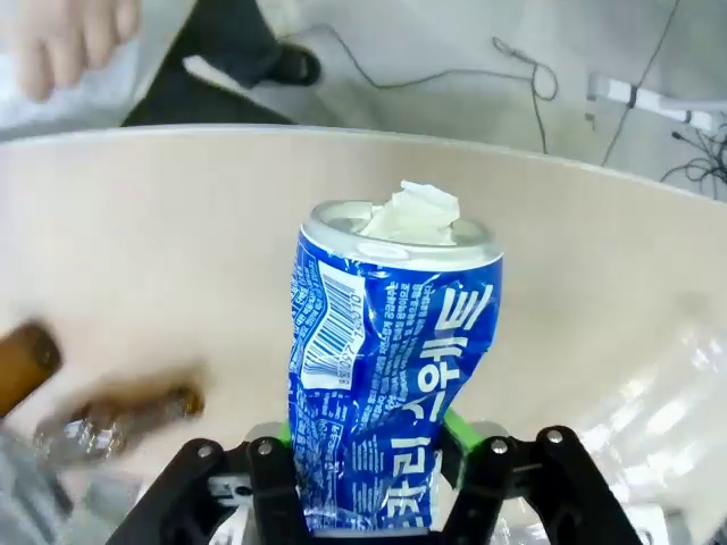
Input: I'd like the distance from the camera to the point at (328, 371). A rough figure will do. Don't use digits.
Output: four inches
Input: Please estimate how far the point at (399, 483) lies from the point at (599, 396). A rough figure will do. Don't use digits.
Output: nine inches
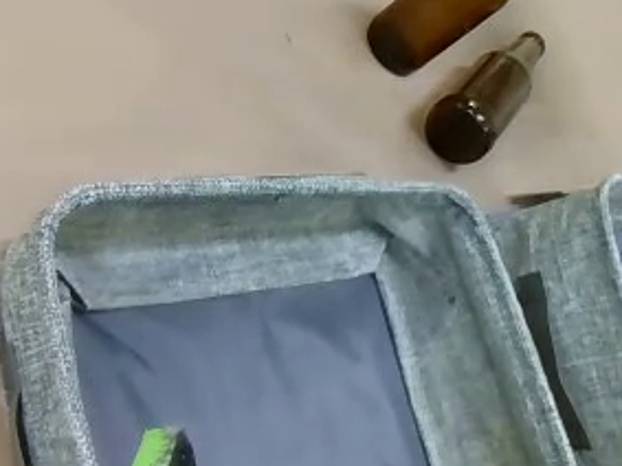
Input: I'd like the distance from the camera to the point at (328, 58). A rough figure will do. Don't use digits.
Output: twenty-two inches
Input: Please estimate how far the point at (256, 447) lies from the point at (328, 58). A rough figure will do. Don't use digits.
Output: eleven inches
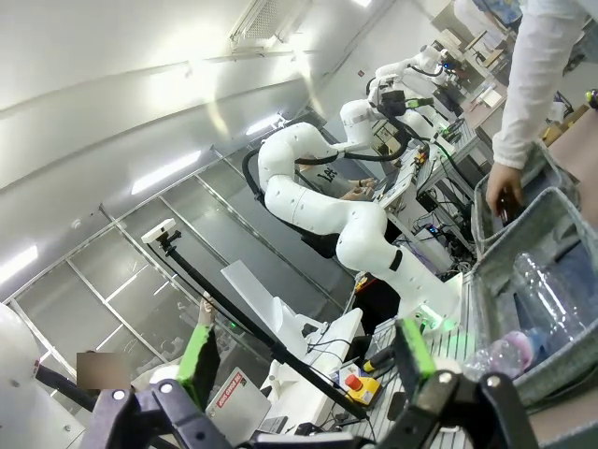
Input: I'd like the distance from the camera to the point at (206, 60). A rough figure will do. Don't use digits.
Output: one hundred two inches
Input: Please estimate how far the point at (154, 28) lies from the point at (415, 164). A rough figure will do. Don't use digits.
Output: eighty-nine inches
